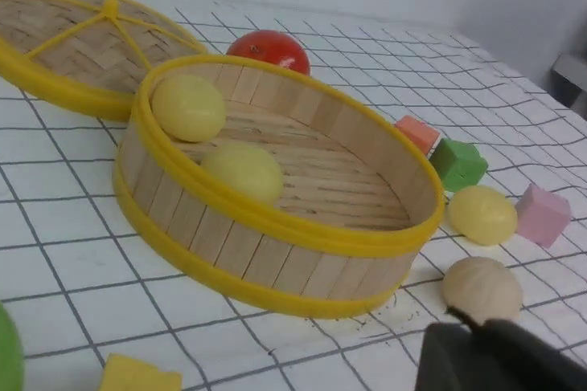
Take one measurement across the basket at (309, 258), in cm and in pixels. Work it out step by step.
Real size ≈ 19.7 cm
Opposite edges: (126, 129), (420, 247)
Size in the image = √((420 - 126)² + (247 - 129)²) = 317 px
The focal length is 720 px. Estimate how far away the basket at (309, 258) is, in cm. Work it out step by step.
Depth = focal length · real size / size in the image = 720 · 19.7 / 317 = 44.7 cm
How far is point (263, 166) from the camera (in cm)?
45.7
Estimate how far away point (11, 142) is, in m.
0.493
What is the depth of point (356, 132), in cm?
58.1
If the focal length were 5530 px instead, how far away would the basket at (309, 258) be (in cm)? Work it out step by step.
Depth = focal length · real size / size in the image = 5530 · 19.7 / 317 = 343.7 cm
